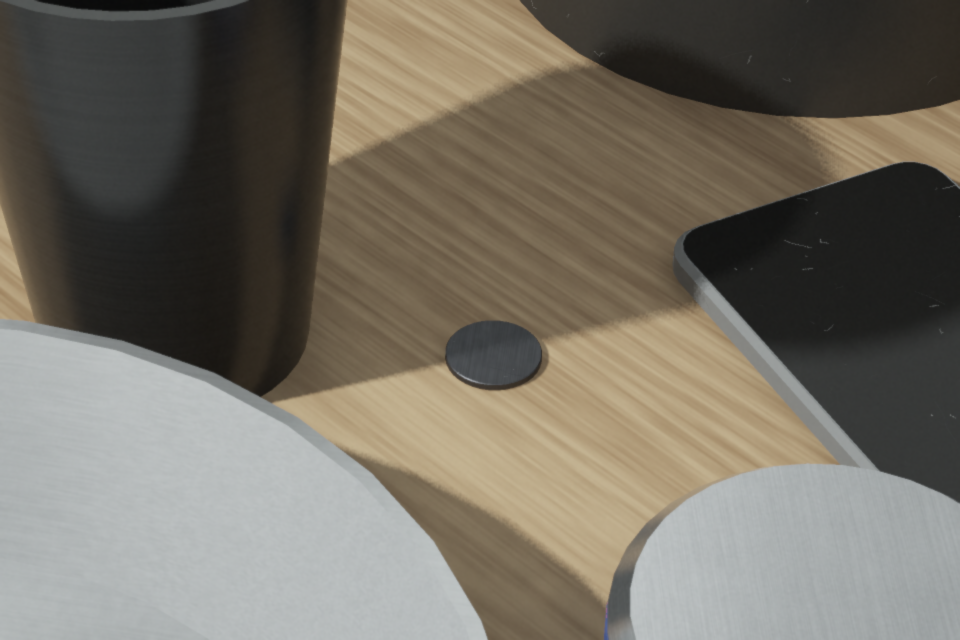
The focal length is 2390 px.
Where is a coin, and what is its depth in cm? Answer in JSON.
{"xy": [493, 355], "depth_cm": 53.6}
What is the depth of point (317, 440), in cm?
45.3
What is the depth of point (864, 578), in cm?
44.3
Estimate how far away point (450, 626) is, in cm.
42.2
